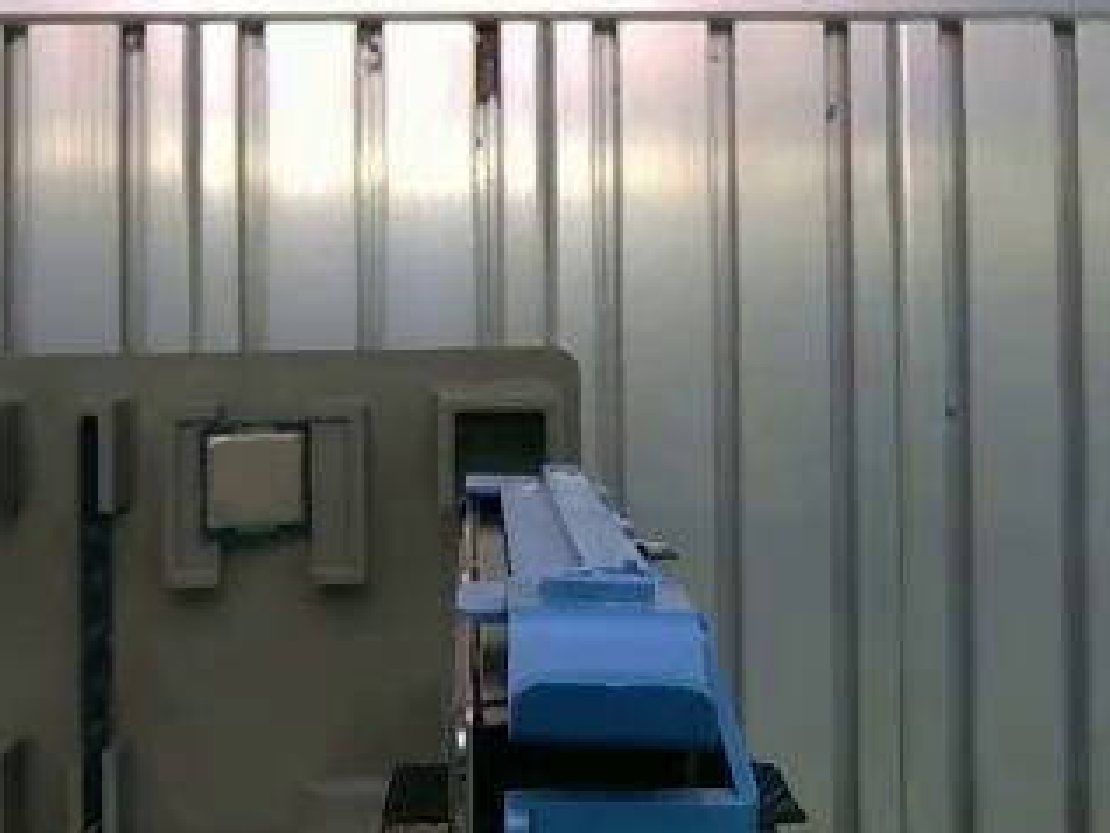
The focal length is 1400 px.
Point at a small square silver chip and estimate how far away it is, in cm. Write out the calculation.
Pixel: (253, 474)
Opposite edges: (255, 428), (255, 533)
Size in the image = 533 - 428 = 105 px
Real size ≈ 3.4 cm
Depth = focal length * real size / size in the image = 1400 * 3.4 / 105 = 45.3 cm
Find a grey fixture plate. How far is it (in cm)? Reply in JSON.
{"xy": [78, 663], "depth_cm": 45.3}
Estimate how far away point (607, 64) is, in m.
0.481
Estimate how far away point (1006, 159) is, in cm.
48.0
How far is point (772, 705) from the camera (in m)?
0.470
